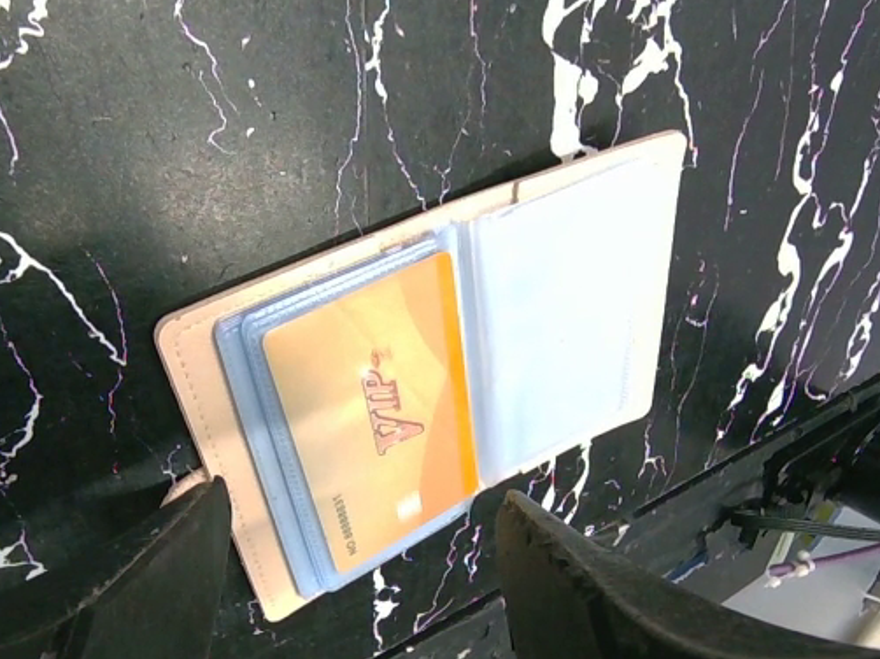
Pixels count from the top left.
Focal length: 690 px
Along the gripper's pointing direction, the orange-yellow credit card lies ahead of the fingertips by 0.041 m.
